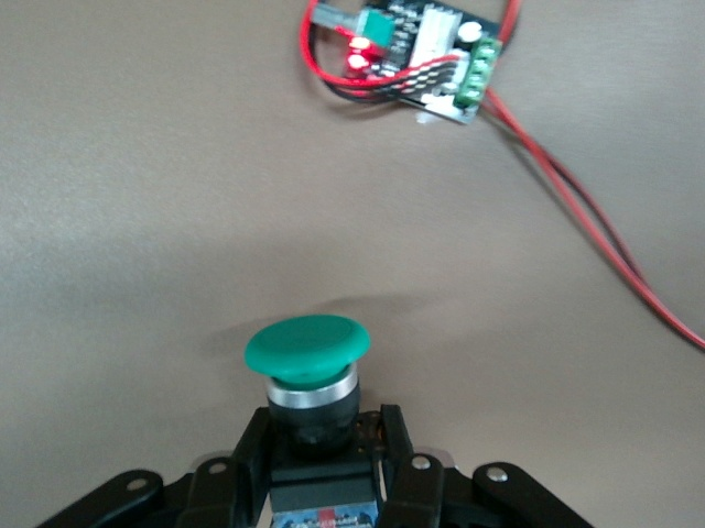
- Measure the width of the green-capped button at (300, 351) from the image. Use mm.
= 41
